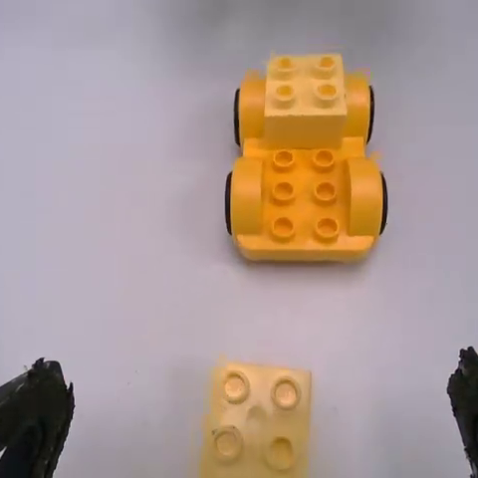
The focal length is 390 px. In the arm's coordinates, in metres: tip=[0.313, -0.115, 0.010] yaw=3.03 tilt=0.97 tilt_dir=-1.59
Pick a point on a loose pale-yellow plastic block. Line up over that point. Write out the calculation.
Loose pale-yellow plastic block: pixel (259, 425)
Spot straight below the gripper: (265, 398)
Offset right in the image: about -0.002 m
Offset up in the image: about -0.007 m
Image right, in the arm's axes = (cos(yaw), sin(yaw)) = (cos(3.03), sin(3.03)) = (-0.994, 0.111)
Image up, in the arm's axes = (-sin(yaw), cos(yaw)) = (-0.111, -0.994)
Move = offset right * image right + offset up * image up = -0.002 * (-0.994, 0.111) + (-0.007) * (-0.111, -0.994) = (0.003, 0.007) m
Target = tip + move = (0.313, -0.115) + (0.003, 0.007) = (0.316, -0.108) m
Length of the move = sqrt(0.003^2 + 0.007^2) = 0.008 m
Lined up before the move (within 0.02 m)? 0.008 < 0.02, so yes
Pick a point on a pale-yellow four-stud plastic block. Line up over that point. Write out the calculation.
Pale-yellow four-stud plastic block: pixel (304, 127)
Spot straight below the gripper: (265, 398)
Offset right in the image: about 0.018 m
Offset up in the image: about 0.097 m
Image right, in the arm's axes = (cos(yaw), sin(yaw)) = (cos(3.03), sin(3.03)) = (-0.994, 0.111)
Image up, in the arm's axes = (-sin(yaw), cos(yaw)) = (-0.111, -0.994)
Move = offset right * image right + offset up * image up = 0.018 * (-0.994, 0.111) + 0.097 * (-0.111, -0.994) = (-0.029, -0.094) m
Target = tip + move = (0.313, -0.115) + (-0.029, -0.094) = (0.284, -0.209) m
Length of the move = sqrt((-0.029)^2 + (-0.094)^2) = 0.098 m
Lined up before the move (within 0.02 m)? 0.098 >= 0.02, so no
